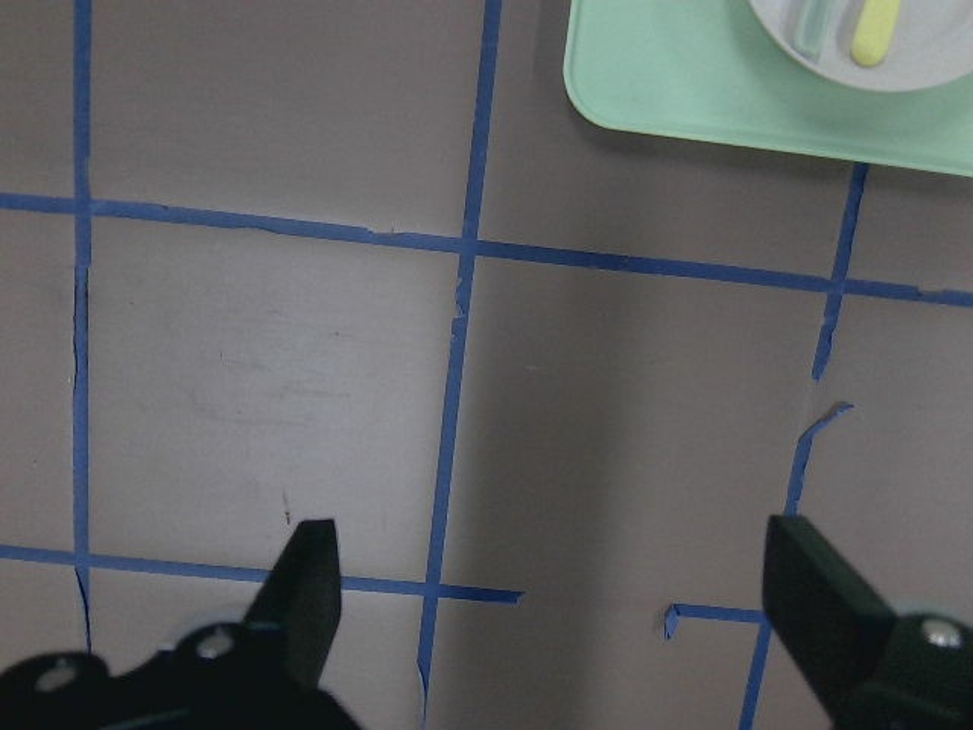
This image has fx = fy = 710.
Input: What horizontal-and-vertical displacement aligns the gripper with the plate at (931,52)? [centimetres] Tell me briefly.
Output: Roughly 23.9 centimetres right and 16.5 centimetres up.
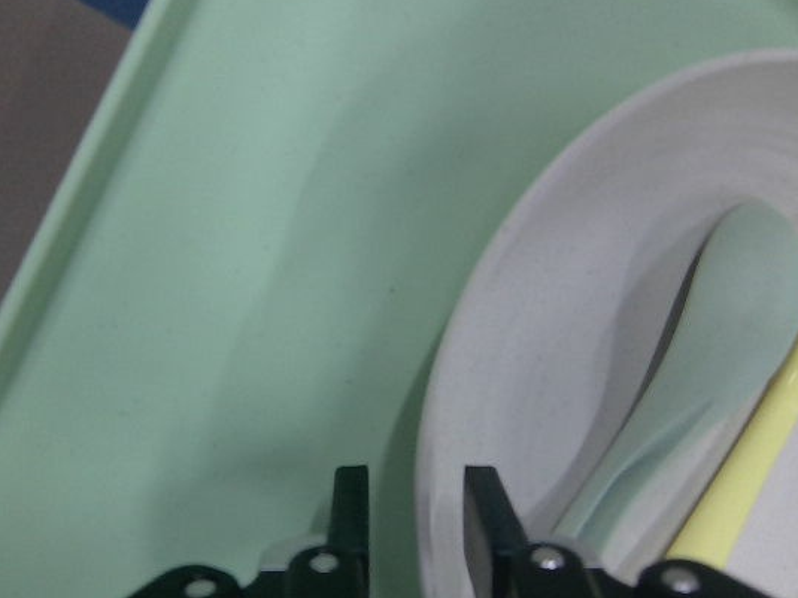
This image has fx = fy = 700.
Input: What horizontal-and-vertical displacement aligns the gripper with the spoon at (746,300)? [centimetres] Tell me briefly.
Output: Roughly 8.0 centimetres right and 4.7 centimetres up.
